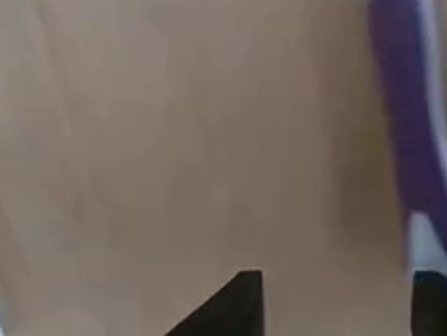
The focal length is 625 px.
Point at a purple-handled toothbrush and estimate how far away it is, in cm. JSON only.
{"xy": [411, 122], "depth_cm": 10.9}
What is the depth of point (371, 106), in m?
0.109
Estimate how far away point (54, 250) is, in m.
0.125
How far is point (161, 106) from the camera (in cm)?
11.4
